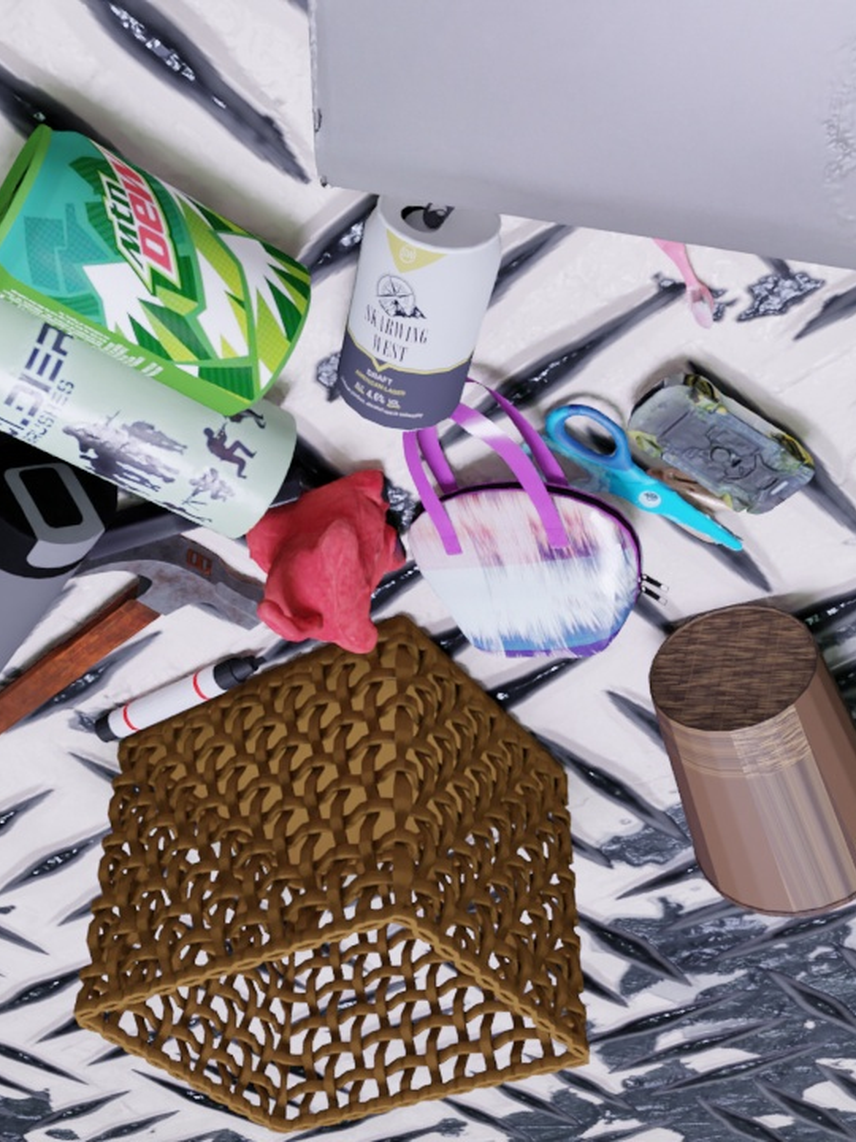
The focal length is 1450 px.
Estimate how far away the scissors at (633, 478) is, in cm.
79.9
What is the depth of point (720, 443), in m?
0.757
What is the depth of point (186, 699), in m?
0.972
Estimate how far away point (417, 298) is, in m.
0.665
